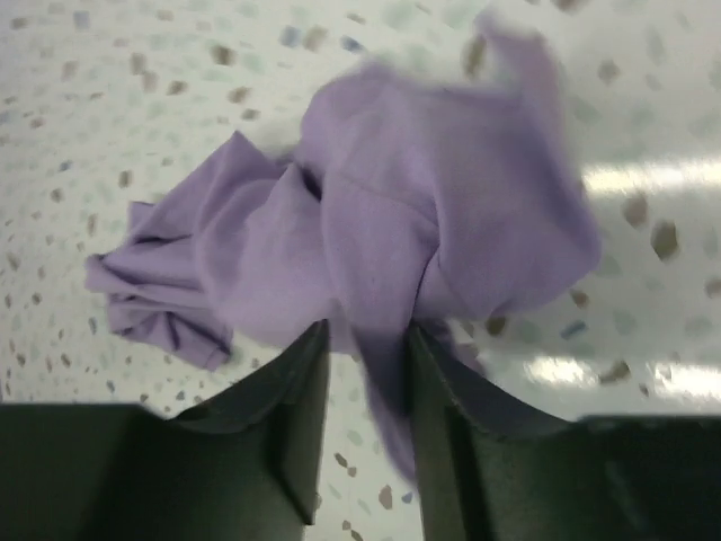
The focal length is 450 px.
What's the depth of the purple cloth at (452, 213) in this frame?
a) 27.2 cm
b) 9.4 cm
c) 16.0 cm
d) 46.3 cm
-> c
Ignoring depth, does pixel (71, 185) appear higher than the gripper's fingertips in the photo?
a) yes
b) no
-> a
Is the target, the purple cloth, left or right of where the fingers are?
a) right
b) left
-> a
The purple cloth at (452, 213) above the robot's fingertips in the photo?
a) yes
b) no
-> a
